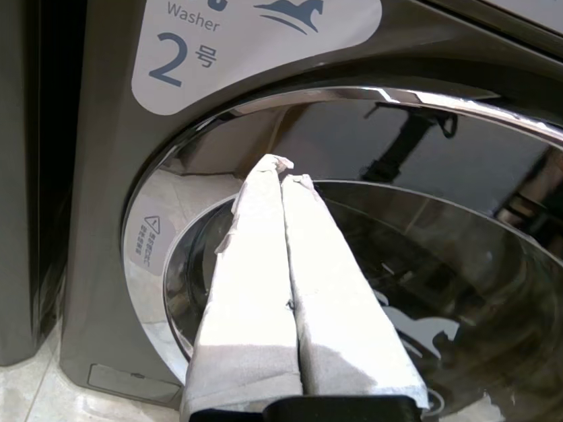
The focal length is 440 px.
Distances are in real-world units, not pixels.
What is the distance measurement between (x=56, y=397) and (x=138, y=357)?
276mm

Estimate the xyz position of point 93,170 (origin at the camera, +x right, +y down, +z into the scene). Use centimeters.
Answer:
(-17.4, -3.8, 38.6)

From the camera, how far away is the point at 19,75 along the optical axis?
0.340 metres

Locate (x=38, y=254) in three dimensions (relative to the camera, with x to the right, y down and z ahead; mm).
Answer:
(-324, 58, 548)

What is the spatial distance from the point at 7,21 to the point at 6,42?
0.018m

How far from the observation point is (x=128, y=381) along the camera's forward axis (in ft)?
2.547

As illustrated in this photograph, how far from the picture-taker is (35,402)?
31.56 inches

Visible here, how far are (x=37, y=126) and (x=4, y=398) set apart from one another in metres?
0.660

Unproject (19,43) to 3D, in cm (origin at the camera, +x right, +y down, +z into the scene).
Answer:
(-20.7, -13.2, 32.0)

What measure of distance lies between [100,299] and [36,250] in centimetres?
10.5

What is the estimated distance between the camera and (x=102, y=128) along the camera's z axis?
351 mm

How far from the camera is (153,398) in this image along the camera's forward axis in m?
0.830

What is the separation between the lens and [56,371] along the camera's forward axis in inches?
32.92

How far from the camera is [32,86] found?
35.5 cm

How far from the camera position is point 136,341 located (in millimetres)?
653

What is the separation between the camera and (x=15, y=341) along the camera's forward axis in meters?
0.723
